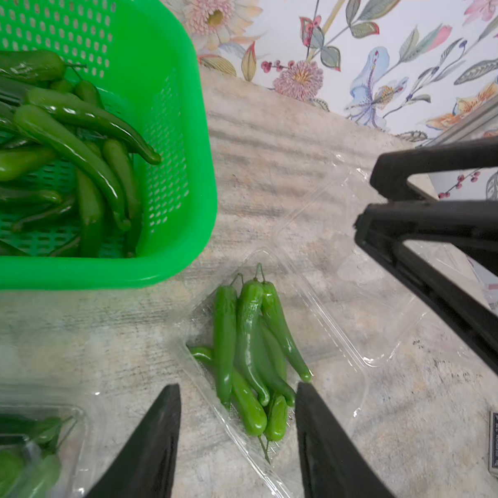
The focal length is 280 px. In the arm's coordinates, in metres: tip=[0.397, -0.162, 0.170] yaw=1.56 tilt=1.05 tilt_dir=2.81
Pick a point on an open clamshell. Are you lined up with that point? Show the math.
Open clamshell: at (332, 319)
Where the gripper would land if lowered vertically: (142, 402)
Gap right in the picture: about 0.218 m
Gap up in the picture: about 0.086 m
Picture right, in the arm's axes = (cos(yaw), sin(yaw)) = (cos(1.56), sin(1.56)) = (0.011, 1.000)
Picture up, in the arm's axes = (-sin(yaw), cos(yaw)) = (-1.000, 0.011)
Move = gap right * picture right + gap up * picture up = 0.218 * (0.011, 1.000) + 0.086 * (-1.000, 0.011) = (-0.084, 0.219) m
Goal = tip + move = (0.397, -0.162) + (-0.084, 0.219) = (0.313, 0.057) m
Distance to move = sqrt((-0.084)^2 + 0.219^2) = 0.235 m
Lined up (within 0.02 m)? 0.235 >= 0.02, so no
